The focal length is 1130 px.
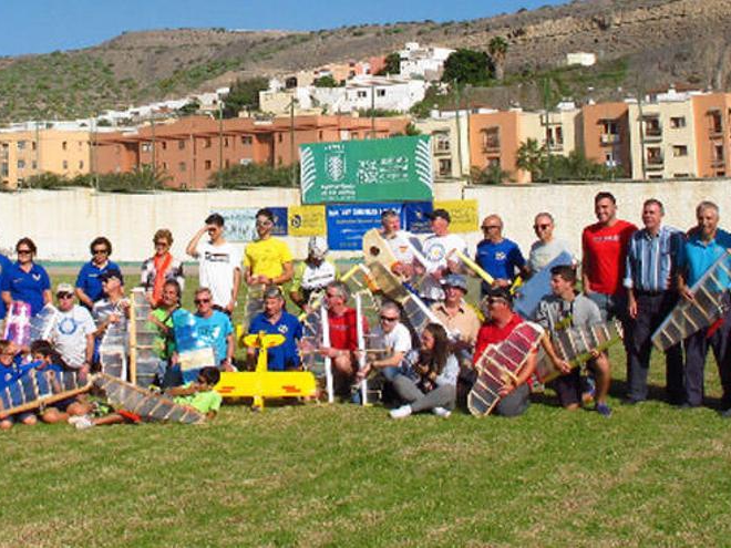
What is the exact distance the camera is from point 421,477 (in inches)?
273

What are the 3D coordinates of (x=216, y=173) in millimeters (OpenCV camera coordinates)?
(-5333, -3609, 40267)

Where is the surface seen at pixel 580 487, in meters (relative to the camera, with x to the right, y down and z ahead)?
(1.26, 1.26, 6.68)

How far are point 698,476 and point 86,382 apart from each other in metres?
5.10

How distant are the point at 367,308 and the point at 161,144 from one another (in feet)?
162

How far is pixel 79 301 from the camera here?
11.4m

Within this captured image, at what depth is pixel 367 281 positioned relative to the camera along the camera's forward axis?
33.0ft

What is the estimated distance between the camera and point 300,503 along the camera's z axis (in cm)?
641

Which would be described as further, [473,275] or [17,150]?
[17,150]

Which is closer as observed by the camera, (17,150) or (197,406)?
(197,406)

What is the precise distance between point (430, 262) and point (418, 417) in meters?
1.89

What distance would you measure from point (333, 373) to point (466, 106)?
46.3 meters

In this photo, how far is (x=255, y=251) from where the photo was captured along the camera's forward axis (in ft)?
35.5

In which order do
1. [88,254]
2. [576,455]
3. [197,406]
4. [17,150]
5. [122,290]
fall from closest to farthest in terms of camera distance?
[576,455], [197,406], [122,290], [88,254], [17,150]

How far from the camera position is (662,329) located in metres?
9.01

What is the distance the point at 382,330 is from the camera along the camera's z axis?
9.56 m

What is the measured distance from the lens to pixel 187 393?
9.09m

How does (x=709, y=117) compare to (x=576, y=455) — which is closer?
(x=576, y=455)

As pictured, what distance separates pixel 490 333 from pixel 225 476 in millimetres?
2871

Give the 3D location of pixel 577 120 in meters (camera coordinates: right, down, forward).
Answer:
(11.63, -8.45, 62.48)

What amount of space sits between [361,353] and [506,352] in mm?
1253

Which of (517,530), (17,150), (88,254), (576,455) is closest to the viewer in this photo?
(517,530)

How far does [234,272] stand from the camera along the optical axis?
35.3 ft
